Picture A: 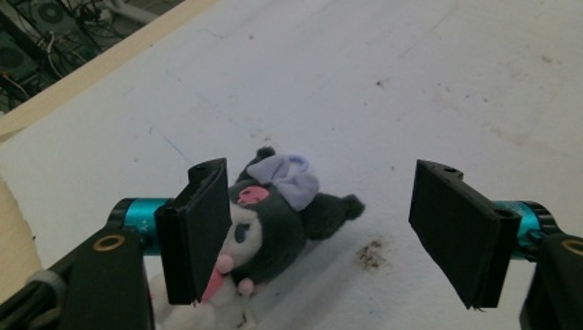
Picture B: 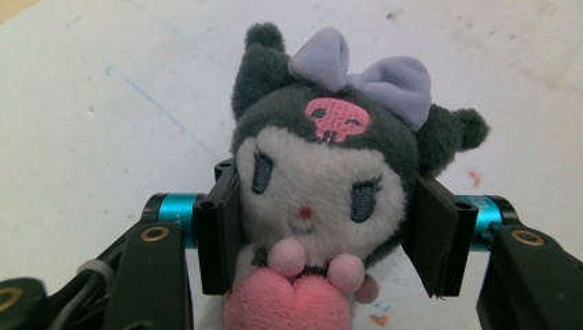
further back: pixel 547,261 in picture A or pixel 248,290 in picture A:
Pixel 248,290 in picture A.
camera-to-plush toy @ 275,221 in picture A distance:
0.165 meters.
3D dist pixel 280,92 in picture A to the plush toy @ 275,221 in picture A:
0.154 meters.
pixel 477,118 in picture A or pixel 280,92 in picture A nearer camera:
Pixel 477,118 in picture A.
